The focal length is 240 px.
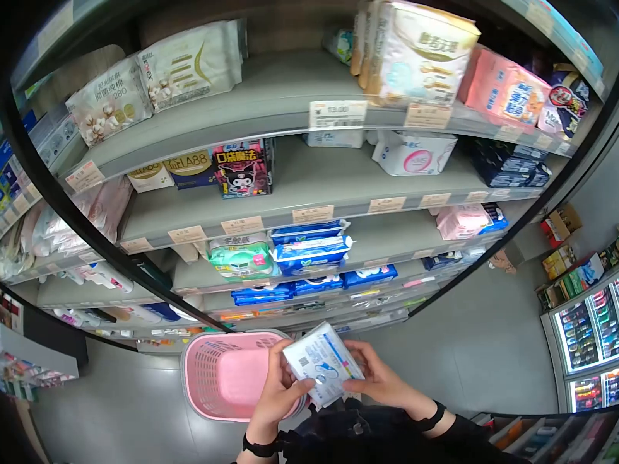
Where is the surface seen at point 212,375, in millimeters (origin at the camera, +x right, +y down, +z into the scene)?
(-396, 549, 755)

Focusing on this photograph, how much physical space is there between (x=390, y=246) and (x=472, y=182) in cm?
22.6

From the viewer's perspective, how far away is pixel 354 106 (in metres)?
0.194

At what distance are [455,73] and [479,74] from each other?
0.093 m

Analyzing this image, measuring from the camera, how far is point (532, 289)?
4.252 feet

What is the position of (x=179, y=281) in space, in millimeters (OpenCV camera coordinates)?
(-296, 107, 471)

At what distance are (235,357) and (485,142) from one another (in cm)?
103.6

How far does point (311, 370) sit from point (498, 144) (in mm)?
495

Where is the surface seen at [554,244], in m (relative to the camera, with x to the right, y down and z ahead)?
(2.394, 0.088, 1.389)

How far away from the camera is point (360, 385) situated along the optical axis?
277 millimetres

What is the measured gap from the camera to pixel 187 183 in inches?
13.53

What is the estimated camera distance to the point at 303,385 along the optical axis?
0.288 meters

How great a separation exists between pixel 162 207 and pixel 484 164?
1.915ft

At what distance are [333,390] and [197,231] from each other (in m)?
0.297

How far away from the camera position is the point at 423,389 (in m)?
1.295

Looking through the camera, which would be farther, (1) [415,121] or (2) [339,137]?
(2) [339,137]

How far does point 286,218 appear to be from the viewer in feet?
1.080

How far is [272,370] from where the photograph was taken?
322 millimetres

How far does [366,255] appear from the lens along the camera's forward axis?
489 millimetres
